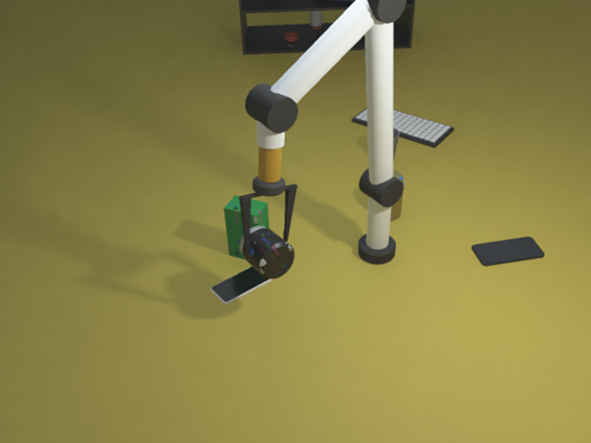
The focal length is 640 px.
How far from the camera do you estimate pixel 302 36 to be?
2687mm

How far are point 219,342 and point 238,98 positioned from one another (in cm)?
114.2

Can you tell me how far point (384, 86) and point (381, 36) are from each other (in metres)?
0.104

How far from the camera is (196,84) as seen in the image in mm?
2379

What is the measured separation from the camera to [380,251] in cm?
153.9

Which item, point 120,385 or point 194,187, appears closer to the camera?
point 120,385

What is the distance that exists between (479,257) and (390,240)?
0.707 feet

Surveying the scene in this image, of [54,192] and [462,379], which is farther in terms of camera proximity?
[54,192]

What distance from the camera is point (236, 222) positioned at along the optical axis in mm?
1516

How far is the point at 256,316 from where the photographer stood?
4.677 ft

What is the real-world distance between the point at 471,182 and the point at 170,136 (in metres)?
0.950

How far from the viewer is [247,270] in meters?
1.537

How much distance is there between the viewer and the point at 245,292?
1.477 meters

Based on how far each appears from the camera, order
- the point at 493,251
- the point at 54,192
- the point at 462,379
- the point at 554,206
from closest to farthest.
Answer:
the point at 462,379 → the point at 493,251 → the point at 554,206 → the point at 54,192

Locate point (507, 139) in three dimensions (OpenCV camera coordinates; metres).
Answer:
(0.658, -0.254, 2.005)

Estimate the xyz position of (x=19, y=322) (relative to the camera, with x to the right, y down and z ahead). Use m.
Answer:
(-0.616, 0.225, 1.429)

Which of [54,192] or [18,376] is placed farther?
[54,192]

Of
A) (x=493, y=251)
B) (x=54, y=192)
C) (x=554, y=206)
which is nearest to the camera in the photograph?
(x=493, y=251)

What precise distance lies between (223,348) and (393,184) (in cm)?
51.4

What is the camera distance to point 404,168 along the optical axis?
6.195 ft

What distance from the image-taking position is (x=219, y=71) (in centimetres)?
245.9

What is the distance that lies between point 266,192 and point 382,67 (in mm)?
329

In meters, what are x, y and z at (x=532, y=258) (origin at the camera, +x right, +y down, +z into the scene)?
(0.568, 0.088, 1.551)
